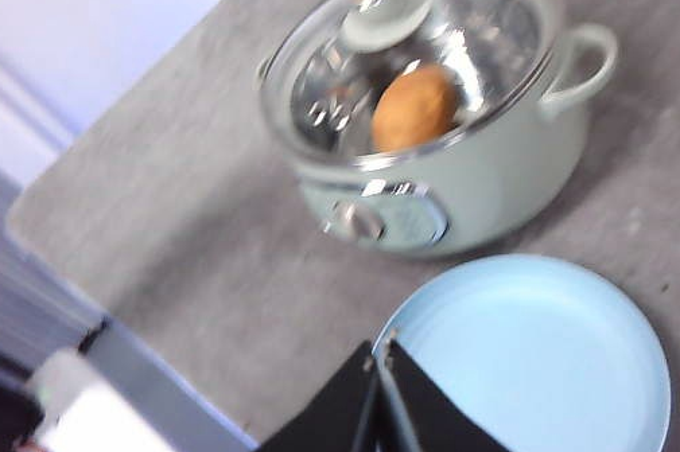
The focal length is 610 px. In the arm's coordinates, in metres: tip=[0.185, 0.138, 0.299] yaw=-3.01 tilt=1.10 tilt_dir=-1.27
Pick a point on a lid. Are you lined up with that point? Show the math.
Lid: pixel (471, 11)
Going straight down, the gripper lands: below the picture
Error right in the picture ≈ 0.028 m
Error up in the picture ≈ 0.409 m
Picture right, in the arm's axes = (cos(yaw), sin(yaw)) = (cos(-3.01), sin(-3.01)) = (-0.991, -0.131)
Picture up, in the arm's axes = (-sin(yaw), cos(yaw)) = (0.131, -0.991)
Move = error right * picture right + error up * picture up = 0.028 * (-0.991, -0.131) + 0.409 * (0.131, -0.991) = (0.026, -0.409) m
New position = tip + move = (0.185, 0.138) + (0.026, -0.409) = (0.211, -0.271) m
Length of the move = sqrt(0.026^2 + (-0.409)^2) = 0.410 m
Lined up (within 0.02 m)? 0.410 >= 0.02, so no
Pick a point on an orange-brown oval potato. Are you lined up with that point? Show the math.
Orange-brown oval potato: pixel (415, 109)
Going straight down, the gripper lands: below the picture
Error right in the picture ≈ -0.027 m
Error up in the picture ≈ 0.312 m
Picture right, in the arm's axes = (cos(yaw), sin(yaw)) = (cos(-3.01), sin(-3.01)) = (-0.991, -0.131)
Picture up, in the arm's axes = (-sin(yaw), cos(yaw)) = (0.131, -0.991)
Move = error right * picture right + error up * picture up = -0.027 * (-0.991, -0.131) + 0.312 * (0.131, -0.991) = (0.068, -0.306) m
New position = tip + move = (0.185, 0.138) + (0.068, -0.306) = (0.253, -0.168) m
Length of the move = sqrt(0.068^2 + (-0.306)^2) = 0.313 m
Lined up (within 0.02 m)? 0.313 >= 0.02, so no
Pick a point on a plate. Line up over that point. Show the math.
Plate: pixel (544, 354)
Going straight down, the gripper lands: below the picture
Error right in the picture ≈ 0.030 m
Error up in the picture ≈ 0.144 m
Picture right, in the arm's axes = (cos(yaw), sin(yaw)) = (cos(-3.01), sin(-3.01)) = (-0.991, -0.131)
Picture up, in the arm's axes = (-sin(yaw), cos(yaw)) = (0.131, -0.991)
Move = error right * picture right + error up * picture up = 0.030 * (-0.991, -0.131) + 0.144 * (0.131, -0.991) = (-0.011, -0.147) m
New position = tip + move = (0.185, 0.138) + (-0.011, -0.147) = (0.174, -0.009) m
Length of the move = sqrt((-0.011)^2 + (-0.147)^2) = 0.147 m
Lined up before moving (within 0.02 m)? 0.147 >= 0.02, so no
